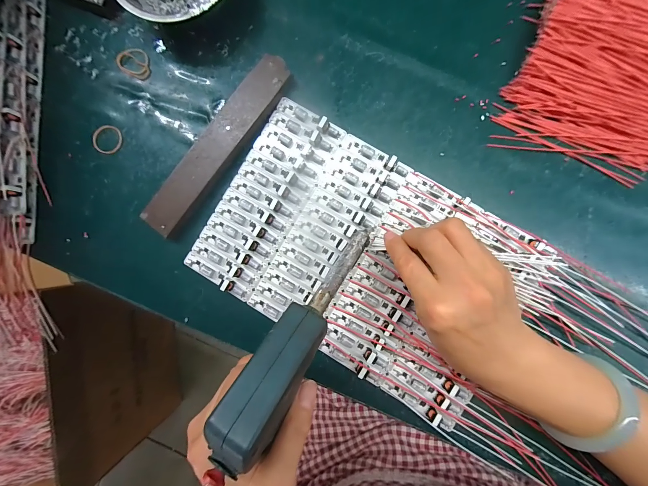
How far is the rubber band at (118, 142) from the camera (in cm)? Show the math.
Endpoints: (91, 139), (123, 139)
True size: about 3.2 cm
Size in the image = 123 - 91 = 32 px
Focal length: about 280 px
Depth = focal length * true size / size in the image = 280 * 3.2 / 32 = 28.0 cm
